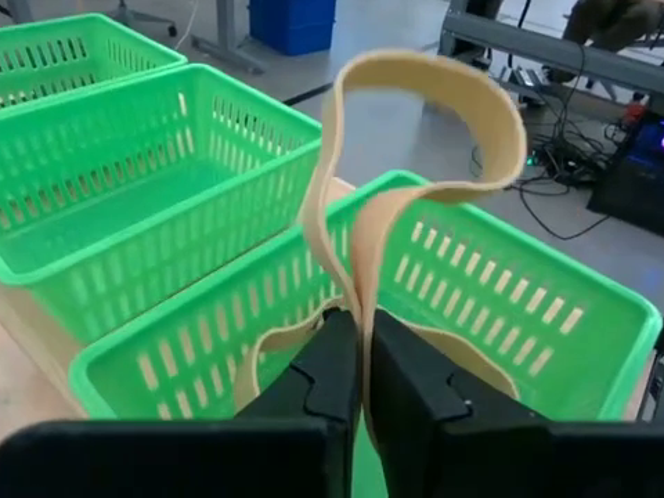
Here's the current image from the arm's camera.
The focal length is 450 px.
Prompt: Which of point (x=415, y=425) or point (x=343, y=219) is the shorter distance from the camera? Return JSON.
Response: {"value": "point (x=415, y=425)"}

Prompt: distance camera point (x=57, y=403)
In inches, please. Roughly is fine. Return JSON.
Response: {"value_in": 12}

Prompt: Is it point (x=263, y=216) or point (x=567, y=414) that's farther from the camera? Return JSON.
Response: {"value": "point (x=263, y=216)"}

Prompt: How far is point (x=656, y=259) from where the picture was taken in inches? Roughly is fine. Return JSON.
Response: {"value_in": 70}

Prompt: depth of point (x=562, y=43)
In inches, please. Roughly is fine. Return JSON.
Response: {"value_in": 80}

